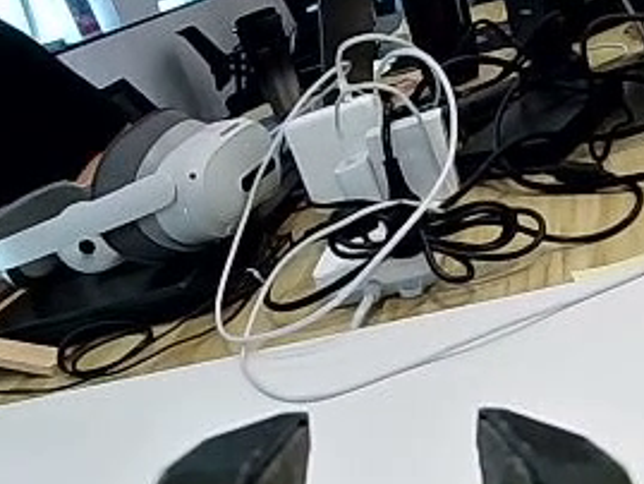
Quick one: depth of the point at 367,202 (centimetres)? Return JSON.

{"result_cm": 54.6}

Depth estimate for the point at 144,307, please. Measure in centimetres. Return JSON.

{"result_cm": 62.0}

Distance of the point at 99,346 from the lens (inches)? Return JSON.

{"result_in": 24.0}

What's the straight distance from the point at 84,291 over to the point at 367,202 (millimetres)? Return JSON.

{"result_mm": 305}

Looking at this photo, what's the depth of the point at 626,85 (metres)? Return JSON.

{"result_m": 0.750}

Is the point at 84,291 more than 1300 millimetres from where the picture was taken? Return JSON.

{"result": false}

